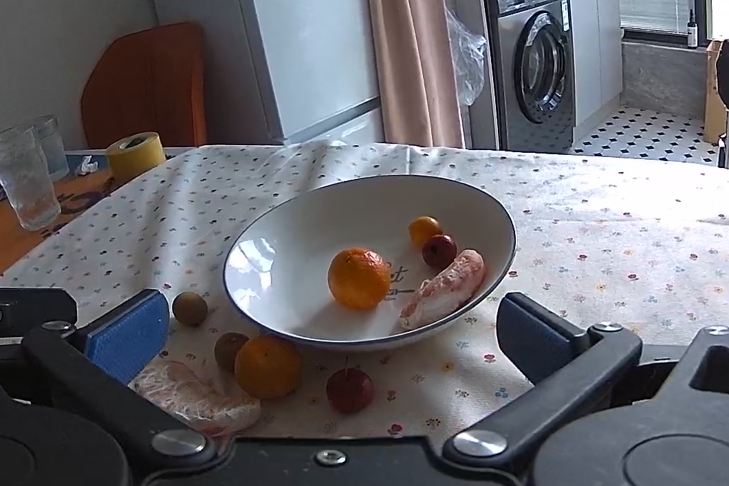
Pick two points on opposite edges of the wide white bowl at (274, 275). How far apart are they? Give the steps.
Physical size ≈ 19.4 cm
Edge pixels: (228, 292), (514, 235)
Apparent size = √((514 − 228)² + (292 − 235)²) = 292 px
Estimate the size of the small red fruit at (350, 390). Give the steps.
Physical size ≈ 2.6 cm
Edge pixels: (327, 396), (374, 385)
Apparent size = √((374 − 327)² + (396 − 385)²) = 48 px
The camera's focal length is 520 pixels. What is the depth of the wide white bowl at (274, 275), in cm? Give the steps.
Depth = focal length × physical size / apparent size = 520 × 19.4 / 292 = 34.5 cm
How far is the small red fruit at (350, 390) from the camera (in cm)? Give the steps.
Depth = focal length × physical size / apparent size = 520 × 2.6 / 48 = 28.2 cm
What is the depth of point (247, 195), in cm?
55.2
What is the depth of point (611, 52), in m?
2.279
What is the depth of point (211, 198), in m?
0.564
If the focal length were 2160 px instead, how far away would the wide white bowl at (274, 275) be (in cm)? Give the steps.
Depth = focal length × physical size / apparent size = 2160 × 19.4 / 292 = 143.5 cm
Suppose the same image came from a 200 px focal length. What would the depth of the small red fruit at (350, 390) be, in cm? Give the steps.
Depth = focal length × physical size / apparent size = 200 × 2.6 / 48 = 10.8 cm
